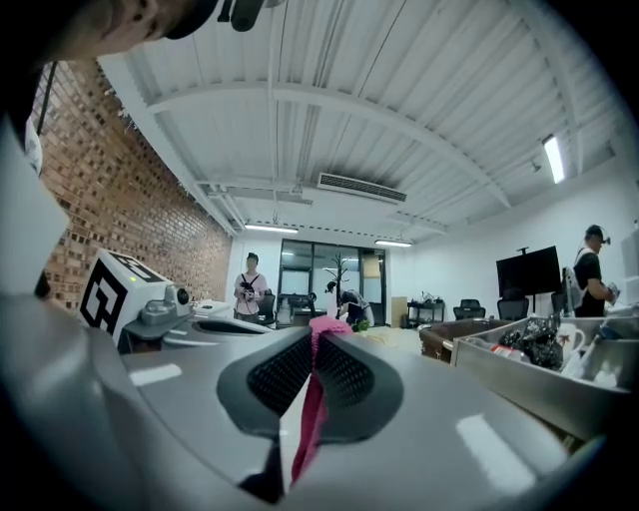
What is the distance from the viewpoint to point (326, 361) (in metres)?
0.090

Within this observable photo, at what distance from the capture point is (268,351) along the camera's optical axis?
0.067m

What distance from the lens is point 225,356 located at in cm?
5.5

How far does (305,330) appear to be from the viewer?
0.098 meters

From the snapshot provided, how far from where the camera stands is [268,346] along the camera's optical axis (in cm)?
7.1

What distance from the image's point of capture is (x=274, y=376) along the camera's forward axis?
0.061 metres

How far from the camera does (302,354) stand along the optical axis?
0.086 meters

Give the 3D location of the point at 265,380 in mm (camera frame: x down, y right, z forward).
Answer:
(66, -25, 56)

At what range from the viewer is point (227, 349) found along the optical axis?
60 mm

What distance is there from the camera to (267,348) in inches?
2.72
